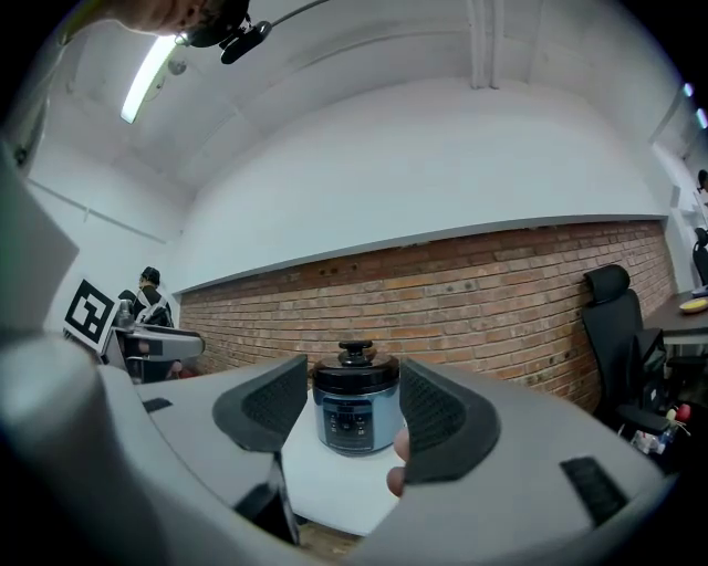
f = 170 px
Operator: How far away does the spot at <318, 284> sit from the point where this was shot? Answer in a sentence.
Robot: The spot at <318, 284> has a depth from the camera of 91.2cm.
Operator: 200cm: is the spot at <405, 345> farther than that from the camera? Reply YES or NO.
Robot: NO
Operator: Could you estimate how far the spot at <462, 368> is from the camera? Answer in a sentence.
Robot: The image puts the spot at <462, 368> at a depth of 58.3cm.
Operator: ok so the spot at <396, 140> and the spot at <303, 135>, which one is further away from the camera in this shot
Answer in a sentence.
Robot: Comparing the spot at <303, 135> and the spot at <396, 140>, the more distant object is the spot at <303, 135>.
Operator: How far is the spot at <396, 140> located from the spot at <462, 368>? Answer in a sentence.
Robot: Between the spot at <396, 140> and the spot at <462, 368>, the distance is 121.7cm.
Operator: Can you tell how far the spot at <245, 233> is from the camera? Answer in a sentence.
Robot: The camera sees the spot at <245, 233> at a depth of 104.3cm.
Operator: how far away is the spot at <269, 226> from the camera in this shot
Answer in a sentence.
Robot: The spot at <269, 226> has a depth from the camera of 96.0cm.
